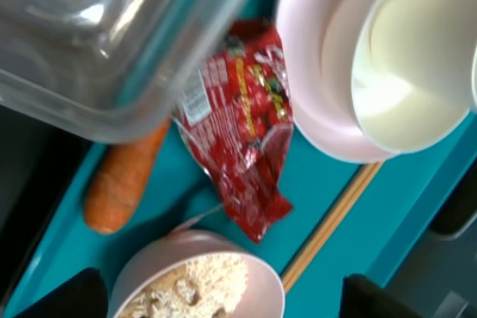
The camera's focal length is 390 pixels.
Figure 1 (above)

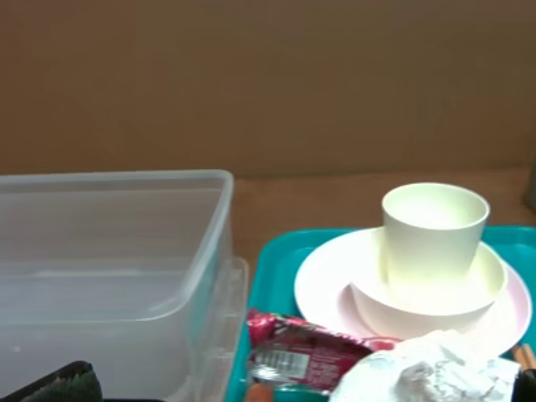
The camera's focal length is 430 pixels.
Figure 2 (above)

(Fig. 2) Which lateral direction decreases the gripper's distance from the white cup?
right
